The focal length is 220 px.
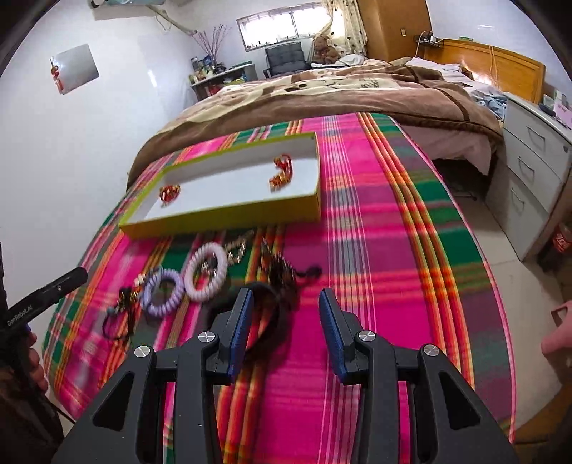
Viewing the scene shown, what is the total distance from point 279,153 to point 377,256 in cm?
21.4

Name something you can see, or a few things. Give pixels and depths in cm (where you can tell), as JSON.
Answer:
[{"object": "white coil bracelet", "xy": [206, 272]}, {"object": "shallow yellow-green box", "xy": [222, 217], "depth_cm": 21.7}, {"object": "purple coil bracelet", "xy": [162, 291]}, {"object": "black band", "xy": [266, 317]}]

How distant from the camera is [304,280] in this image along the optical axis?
17.0 centimetres

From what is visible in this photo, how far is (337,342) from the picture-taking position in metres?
0.08

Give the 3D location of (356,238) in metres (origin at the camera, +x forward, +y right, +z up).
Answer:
(0.185, 0.063, 0.001)

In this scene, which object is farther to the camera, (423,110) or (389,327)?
(423,110)

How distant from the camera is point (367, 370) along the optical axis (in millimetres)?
64

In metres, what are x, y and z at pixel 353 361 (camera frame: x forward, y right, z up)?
(0.070, 0.026, -0.046)

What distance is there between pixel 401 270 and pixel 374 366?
11.2 cm

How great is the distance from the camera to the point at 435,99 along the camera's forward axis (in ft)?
1.85

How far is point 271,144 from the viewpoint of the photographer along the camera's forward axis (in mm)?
301

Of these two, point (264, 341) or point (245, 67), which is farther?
point (245, 67)

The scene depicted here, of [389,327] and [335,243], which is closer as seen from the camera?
[389,327]

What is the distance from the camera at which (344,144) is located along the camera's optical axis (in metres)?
0.30

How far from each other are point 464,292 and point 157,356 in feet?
0.64

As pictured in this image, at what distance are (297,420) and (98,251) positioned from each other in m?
0.40

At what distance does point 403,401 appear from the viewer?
93 millimetres

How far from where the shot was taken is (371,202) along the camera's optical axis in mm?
208
